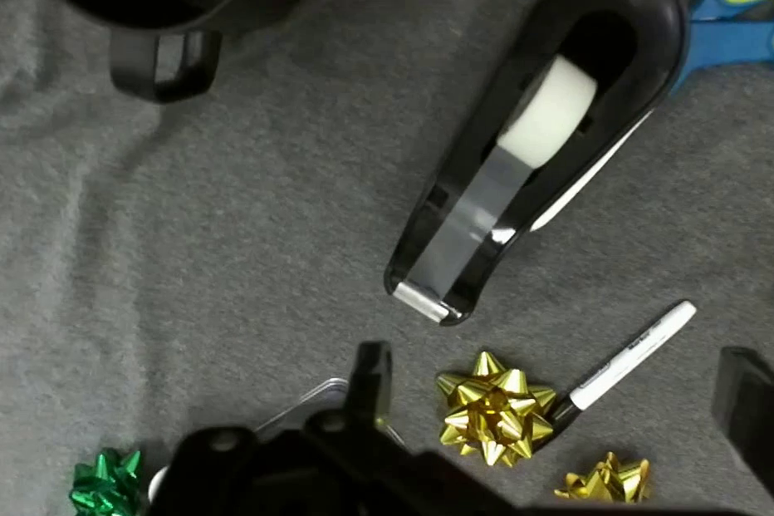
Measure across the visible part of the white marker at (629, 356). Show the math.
Actual span ≈ 10.5 cm
Edges: (552, 423), (691, 304)
Span in pixels = √((691 − 552)² + (423 − 304)²) = 183 px
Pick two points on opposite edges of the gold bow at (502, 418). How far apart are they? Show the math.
Actual span ≈ 7.0 cm
Edges: (436, 381), (539, 439)
Span in pixels = √((539 − 436)² + (439 − 381)²) = 118 px
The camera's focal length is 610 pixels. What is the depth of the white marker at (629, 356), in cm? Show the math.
Depth = focal length × actual span ÷ span in pixels = 610 × 10.5 ÷ 183 = 35.0 cm
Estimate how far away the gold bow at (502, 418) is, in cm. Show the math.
Depth = focal length × actual span ÷ span in pixels = 610 × 7.0 ÷ 118 = 36.2 cm
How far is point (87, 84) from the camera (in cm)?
29.6
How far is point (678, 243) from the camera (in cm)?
32.7
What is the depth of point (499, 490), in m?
0.395
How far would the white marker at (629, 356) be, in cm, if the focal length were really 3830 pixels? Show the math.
Depth = focal length × actual span ÷ span in pixels = 3830 × 10.5 ÷ 183 = 219.8 cm
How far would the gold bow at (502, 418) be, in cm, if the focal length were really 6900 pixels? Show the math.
Depth = focal length × actual span ÷ span in pixels = 6900 × 7.0 ÷ 118 = 409.3 cm
